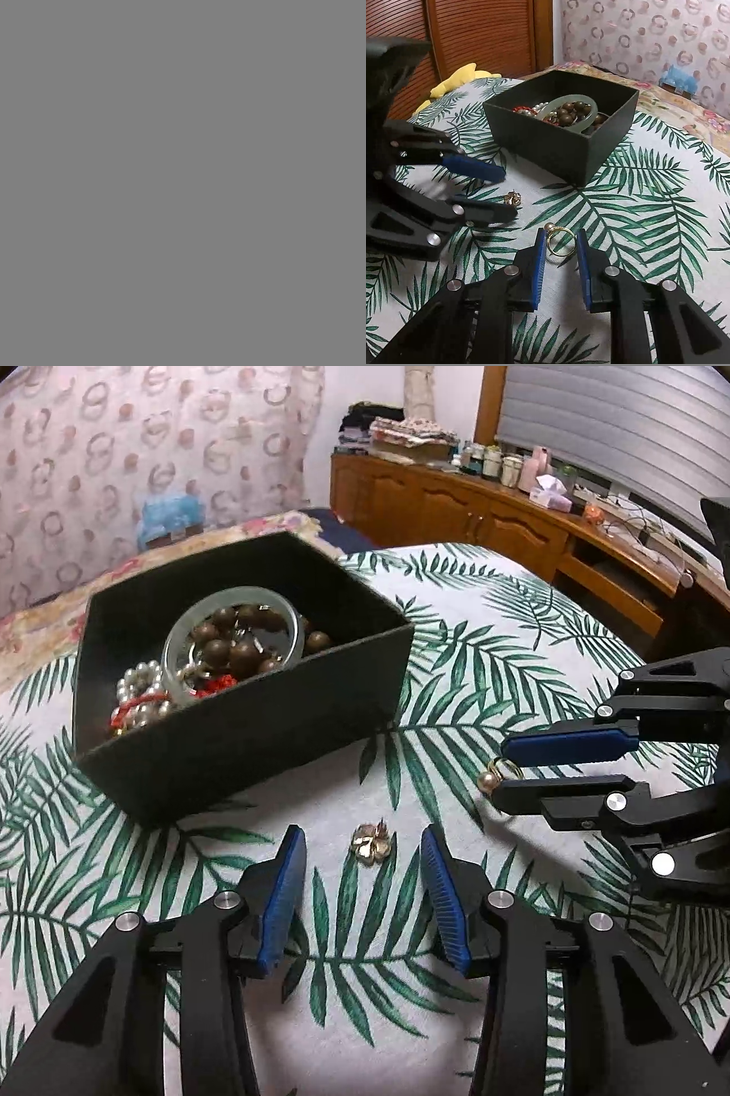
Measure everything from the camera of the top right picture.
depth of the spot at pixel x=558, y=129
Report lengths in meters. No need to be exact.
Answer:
Roughly 0.14 meters from the viewpoint.
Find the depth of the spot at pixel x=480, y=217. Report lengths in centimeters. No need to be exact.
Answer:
Its depth is about 12 centimeters.
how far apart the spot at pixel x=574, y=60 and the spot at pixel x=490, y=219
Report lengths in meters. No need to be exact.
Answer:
Around 2.36 meters.
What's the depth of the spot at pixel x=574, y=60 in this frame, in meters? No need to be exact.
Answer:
It's 1.91 meters away.
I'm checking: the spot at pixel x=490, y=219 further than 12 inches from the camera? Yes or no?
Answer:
no
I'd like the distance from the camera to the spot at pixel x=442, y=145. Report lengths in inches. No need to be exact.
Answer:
Roughly 6 inches.
